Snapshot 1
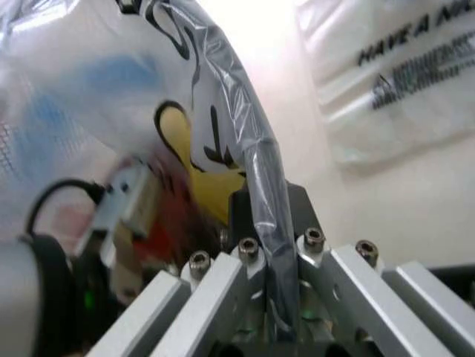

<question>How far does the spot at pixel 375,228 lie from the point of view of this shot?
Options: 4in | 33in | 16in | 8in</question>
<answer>16in</answer>
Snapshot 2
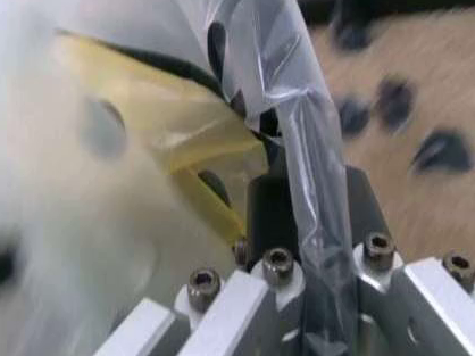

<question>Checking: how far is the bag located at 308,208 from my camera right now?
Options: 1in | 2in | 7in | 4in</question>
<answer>4in</answer>
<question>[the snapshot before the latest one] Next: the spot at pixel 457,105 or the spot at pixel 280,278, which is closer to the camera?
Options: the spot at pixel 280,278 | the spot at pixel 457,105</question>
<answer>the spot at pixel 280,278</answer>
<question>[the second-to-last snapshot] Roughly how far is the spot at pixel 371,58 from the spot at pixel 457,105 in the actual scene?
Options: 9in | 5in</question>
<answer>5in</answer>
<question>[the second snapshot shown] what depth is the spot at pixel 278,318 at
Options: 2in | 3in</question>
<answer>3in</answer>
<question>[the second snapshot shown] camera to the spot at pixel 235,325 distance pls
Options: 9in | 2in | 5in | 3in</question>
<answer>3in</answer>
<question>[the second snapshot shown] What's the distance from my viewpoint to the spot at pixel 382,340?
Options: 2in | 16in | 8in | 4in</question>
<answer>4in</answer>
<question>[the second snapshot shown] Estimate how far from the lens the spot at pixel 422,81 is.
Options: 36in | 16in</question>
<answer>16in</answer>
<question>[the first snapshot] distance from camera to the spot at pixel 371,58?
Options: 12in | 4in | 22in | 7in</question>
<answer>12in</answer>
